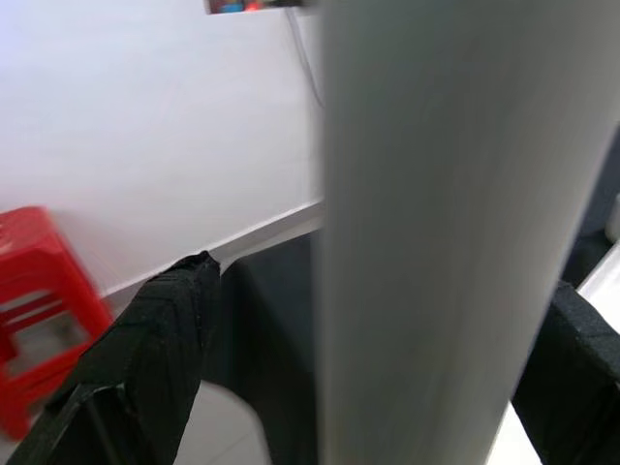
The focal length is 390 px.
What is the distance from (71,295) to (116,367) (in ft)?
3.295

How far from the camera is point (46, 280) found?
856 millimetres

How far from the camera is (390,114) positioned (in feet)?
0.139

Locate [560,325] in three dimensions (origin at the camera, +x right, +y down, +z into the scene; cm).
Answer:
(3.8, 1.5, 6.0)

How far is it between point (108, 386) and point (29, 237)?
0.984 meters

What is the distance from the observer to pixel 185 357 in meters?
0.076

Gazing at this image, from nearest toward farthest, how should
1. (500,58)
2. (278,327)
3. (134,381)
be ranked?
1. (500,58)
2. (134,381)
3. (278,327)

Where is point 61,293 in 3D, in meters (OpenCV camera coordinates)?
(-0.567, 0.147, 0.889)

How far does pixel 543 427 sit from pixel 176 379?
6.7 centimetres

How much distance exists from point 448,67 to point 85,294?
1.060 meters

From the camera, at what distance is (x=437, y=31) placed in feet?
0.122

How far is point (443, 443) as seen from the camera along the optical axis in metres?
0.072

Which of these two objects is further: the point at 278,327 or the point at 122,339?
the point at 278,327

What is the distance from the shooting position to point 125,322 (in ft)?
0.230

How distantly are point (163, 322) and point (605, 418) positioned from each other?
74 millimetres

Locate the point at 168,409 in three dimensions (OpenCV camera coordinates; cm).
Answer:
(-2.5, 3.2, 7.0)

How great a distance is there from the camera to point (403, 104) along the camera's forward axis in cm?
4.1

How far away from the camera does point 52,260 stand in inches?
33.28

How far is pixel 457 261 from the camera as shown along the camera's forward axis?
0.048 metres

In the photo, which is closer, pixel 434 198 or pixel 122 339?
pixel 434 198

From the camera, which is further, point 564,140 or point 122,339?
point 122,339

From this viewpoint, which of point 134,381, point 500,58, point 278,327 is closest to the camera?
point 500,58
